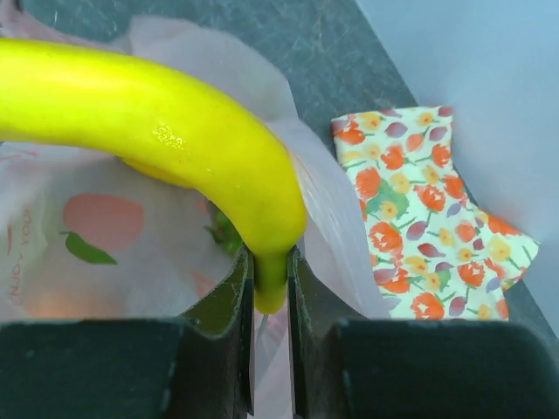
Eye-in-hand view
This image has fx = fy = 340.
Query: Range to point (127,394)?
1. 0.5 cm
2. 1.6 cm
3. 0.9 cm
4. 3.0 cm
Result: 4
Query: Is the fruit-print cloth seen at (419,218) set back farther from the camera than the banana seen at (157,122)?
1. Yes
2. No
Result: 1
Query: Measure the banana seen at (157,122) to point (443,111), straight line.
1. 162.9 cm
2. 44.7 cm
3. 85.4 cm
Result: 2
Query: How much distance separates the camera from point (128,127)?
1. 21.2 cm
2. 5.3 cm
3. 10.6 cm
4. 42.4 cm
Result: 3
